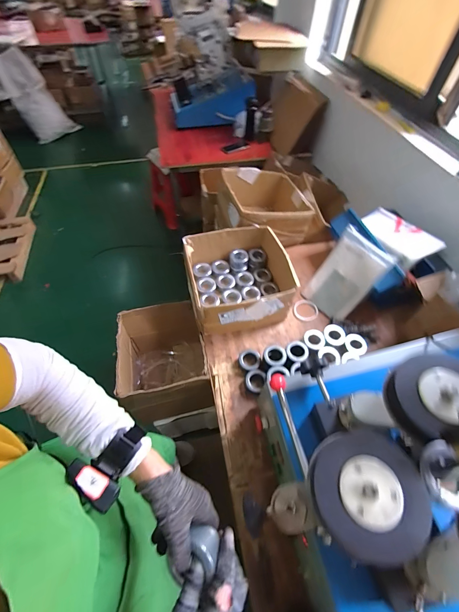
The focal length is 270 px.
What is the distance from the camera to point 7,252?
183.8cm

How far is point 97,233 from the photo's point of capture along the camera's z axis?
7.191 ft

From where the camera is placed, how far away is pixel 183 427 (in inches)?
50.51

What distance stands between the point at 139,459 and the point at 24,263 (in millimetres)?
2042

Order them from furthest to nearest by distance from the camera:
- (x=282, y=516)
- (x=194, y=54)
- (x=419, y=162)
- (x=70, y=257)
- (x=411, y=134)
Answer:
1. (x=70, y=257)
2. (x=194, y=54)
3. (x=419, y=162)
4. (x=411, y=134)
5. (x=282, y=516)

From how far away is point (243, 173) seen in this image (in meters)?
1.213

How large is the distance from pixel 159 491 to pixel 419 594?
393 millimetres

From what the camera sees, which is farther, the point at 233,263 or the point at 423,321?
the point at 233,263

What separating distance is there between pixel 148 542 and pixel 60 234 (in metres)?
2.190

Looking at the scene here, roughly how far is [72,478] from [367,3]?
86.79 inches

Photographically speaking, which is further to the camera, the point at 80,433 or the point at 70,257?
the point at 70,257

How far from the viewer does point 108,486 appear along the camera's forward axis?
339mm

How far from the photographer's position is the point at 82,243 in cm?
210.7

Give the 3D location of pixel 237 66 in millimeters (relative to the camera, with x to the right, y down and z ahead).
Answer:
(45, -1427, 1634)

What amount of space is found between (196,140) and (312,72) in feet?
2.351

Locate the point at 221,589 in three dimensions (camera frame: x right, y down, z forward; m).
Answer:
(-0.009, 0.324, 0.313)

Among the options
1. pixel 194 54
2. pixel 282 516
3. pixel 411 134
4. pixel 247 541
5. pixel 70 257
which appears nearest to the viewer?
pixel 282 516

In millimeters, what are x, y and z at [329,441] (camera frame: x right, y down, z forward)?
(147, 199, 402)

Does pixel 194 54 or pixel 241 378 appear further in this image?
pixel 194 54

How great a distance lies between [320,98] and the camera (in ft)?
4.510

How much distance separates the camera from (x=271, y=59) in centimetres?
150.5

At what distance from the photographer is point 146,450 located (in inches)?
14.31

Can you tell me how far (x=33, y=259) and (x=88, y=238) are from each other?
0.407m
